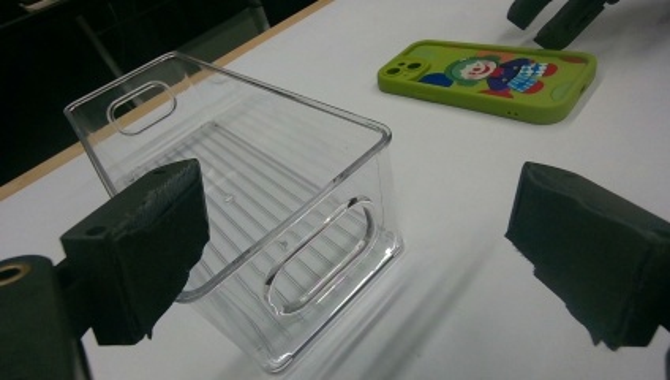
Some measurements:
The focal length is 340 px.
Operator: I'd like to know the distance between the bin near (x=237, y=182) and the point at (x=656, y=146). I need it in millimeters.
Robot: 262
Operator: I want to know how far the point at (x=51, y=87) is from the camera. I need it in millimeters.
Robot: 1311
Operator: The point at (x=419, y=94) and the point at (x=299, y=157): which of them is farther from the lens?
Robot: point at (x=419, y=94)
